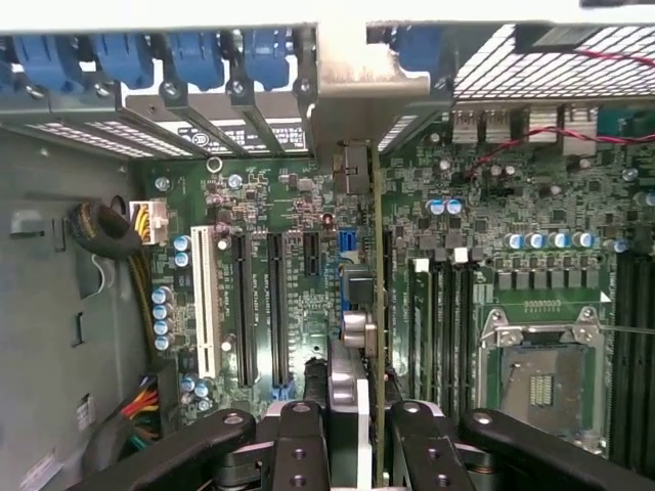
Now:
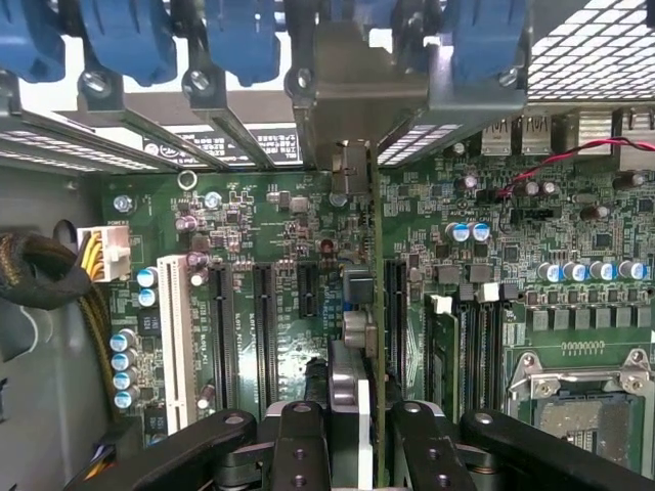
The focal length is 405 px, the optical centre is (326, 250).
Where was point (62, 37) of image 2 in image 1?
[152, 60]
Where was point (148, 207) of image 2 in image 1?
[183, 187]
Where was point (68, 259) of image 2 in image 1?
[123, 224]
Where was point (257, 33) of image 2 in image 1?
[275, 56]
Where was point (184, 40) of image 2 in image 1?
[227, 61]
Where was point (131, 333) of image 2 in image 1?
[168, 290]
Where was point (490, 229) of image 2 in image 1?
[463, 205]
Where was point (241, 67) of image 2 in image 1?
[264, 78]
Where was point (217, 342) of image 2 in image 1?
[238, 297]
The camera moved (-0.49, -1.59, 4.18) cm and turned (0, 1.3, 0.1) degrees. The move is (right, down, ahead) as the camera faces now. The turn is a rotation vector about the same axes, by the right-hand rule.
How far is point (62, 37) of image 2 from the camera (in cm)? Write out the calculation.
In image 1: (152, 60)
Lens distortion: small
With the camera's turn undone = (152, 60) rotated by (0, -1.3, -0.1) degrees = (141, 58)
Shift in x = 141 − 62 = 79 px
Pixels from centre = 141 − 326 = -185 px
Depth = (focal length × move right − pixels from centre × move ahead) ÷ shift = (405 × (-0.49) − (-185) × 4.18) ÷ 79 = (-198.45 − (-773.3)) ÷ 79 = 574.85 ÷ 79 = 7.3 cm
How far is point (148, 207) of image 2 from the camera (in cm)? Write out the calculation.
In image 1: (183, 187)
Lens distortion: small
With the camera's turn undone = (183, 187) rotated by (0, -1.3, -0.1) degrees = (172, 187)
Shift in x = 172 − 148 = 24 px
Pixels from centre = 172 − 326 = -154 px
Depth = (focal length × move right − pixels from centre × move ahead) ÷ shift = (405 × (-0.49) − (-154) × 4.18) ÷ 24 = (-198.45 − (-643.72)) ÷ 24 = 445.27 ÷ 24 = 18.6 cm
